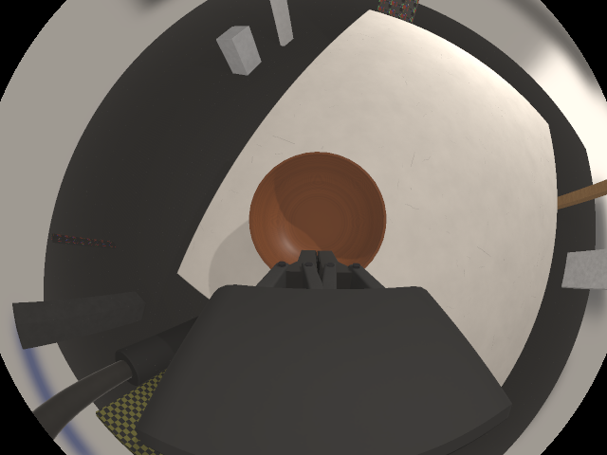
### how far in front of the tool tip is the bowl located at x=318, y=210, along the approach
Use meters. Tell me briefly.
Roughly 0.131 m.

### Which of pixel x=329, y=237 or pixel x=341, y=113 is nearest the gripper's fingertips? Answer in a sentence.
Closest is pixel x=329, y=237.

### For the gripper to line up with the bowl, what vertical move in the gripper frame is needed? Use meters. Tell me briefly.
Looks like 0.010 m up.

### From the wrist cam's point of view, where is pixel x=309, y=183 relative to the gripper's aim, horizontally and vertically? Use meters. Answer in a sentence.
Move 0.002 m left and 0.045 m up.

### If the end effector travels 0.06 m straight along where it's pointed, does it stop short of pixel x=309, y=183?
yes

